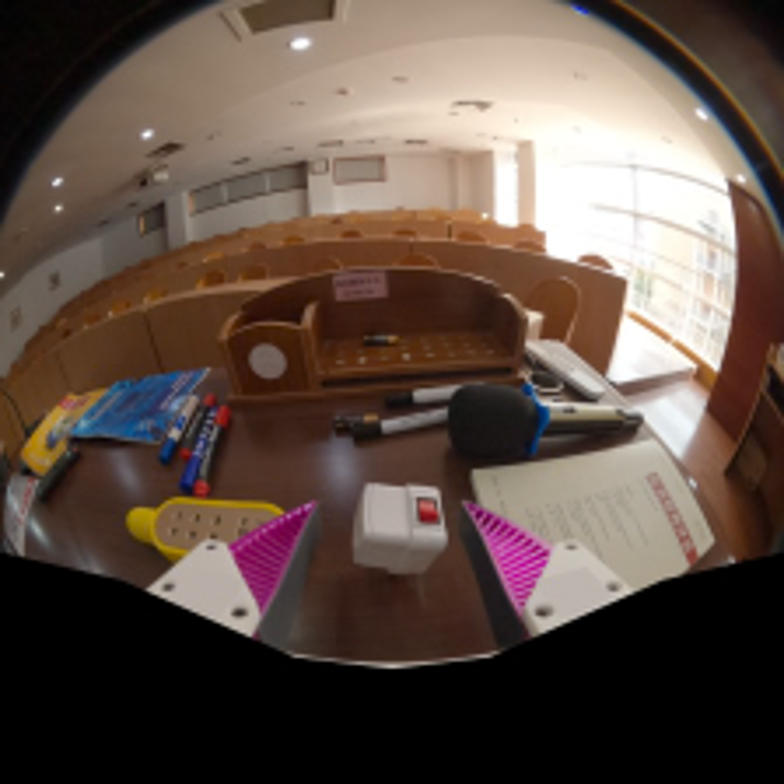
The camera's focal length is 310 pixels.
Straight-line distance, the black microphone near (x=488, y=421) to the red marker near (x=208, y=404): thirty-six centimetres.
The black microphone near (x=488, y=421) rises six centimetres from the table.
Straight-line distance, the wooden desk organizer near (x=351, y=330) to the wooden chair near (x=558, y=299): one hundred sixty centimetres.
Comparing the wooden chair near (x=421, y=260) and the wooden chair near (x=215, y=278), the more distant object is the wooden chair near (x=215, y=278).
